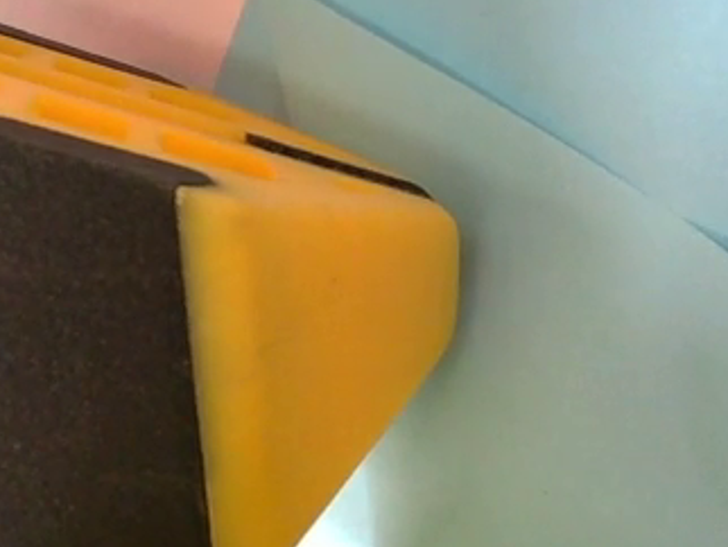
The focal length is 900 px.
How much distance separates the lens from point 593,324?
93 millimetres

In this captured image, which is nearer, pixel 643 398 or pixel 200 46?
pixel 643 398

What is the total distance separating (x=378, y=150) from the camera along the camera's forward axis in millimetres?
105

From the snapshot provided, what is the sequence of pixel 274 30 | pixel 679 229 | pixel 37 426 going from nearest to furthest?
pixel 37 426 → pixel 679 229 → pixel 274 30

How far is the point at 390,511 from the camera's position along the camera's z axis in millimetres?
108

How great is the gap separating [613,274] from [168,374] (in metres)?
0.049

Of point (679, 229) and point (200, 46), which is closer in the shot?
point (679, 229)

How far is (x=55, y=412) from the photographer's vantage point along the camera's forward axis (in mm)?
61

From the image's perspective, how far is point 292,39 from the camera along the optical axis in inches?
4.34

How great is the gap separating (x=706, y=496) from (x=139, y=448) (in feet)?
0.183

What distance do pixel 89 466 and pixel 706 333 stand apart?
58mm

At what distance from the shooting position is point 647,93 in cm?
8.9

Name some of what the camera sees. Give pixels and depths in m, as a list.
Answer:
- paper (625, 446): 0.093 m

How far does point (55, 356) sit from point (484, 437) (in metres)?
0.055

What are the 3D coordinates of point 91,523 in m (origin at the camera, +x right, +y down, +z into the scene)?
(-0.021, 0.019, 0.065)

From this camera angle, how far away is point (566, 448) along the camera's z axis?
0.096m

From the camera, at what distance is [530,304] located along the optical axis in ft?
0.317

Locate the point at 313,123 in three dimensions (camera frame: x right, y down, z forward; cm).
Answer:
(-0.6, -1.8, 11.0)
